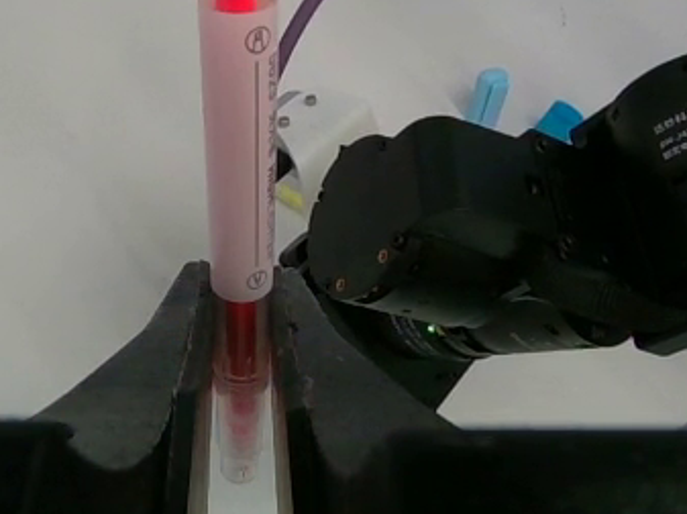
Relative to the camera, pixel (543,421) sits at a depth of 0.496 m.
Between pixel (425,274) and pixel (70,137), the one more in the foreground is pixel (425,274).
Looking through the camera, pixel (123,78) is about 0.529 m away.
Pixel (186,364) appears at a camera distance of 0.097 m.
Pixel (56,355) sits 0.429 m from the camera.
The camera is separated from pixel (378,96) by 0.584 m.
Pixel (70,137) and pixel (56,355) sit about 0.148 m from each other.
